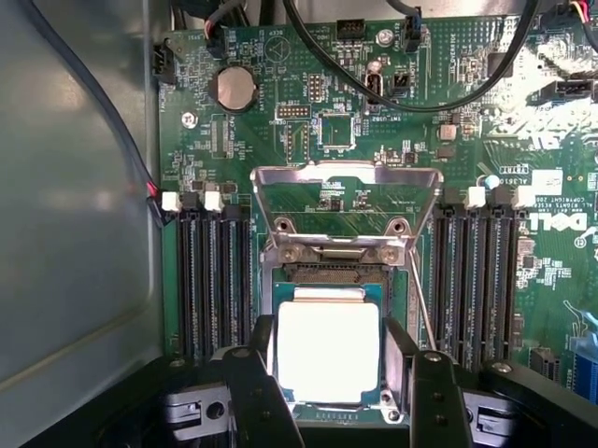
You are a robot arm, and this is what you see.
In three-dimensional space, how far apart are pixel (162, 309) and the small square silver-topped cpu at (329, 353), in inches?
3.9 inches.
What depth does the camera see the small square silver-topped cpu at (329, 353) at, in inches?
5.6 inches.
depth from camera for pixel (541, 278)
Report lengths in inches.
6.8 inches.
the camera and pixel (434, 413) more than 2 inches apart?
Yes.
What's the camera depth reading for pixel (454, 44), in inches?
6.6 inches.
